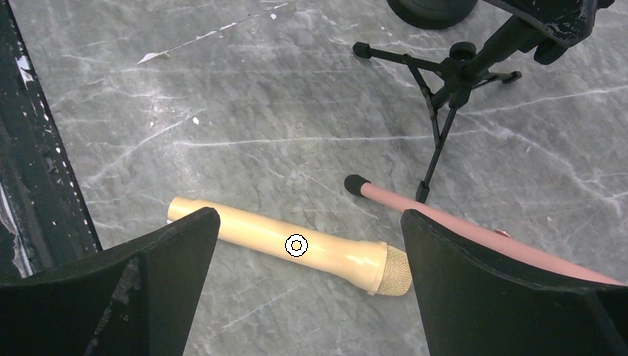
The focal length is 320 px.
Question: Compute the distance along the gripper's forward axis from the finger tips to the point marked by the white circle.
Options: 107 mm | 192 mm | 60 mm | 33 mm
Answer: 60 mm

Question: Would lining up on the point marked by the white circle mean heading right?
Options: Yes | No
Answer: No

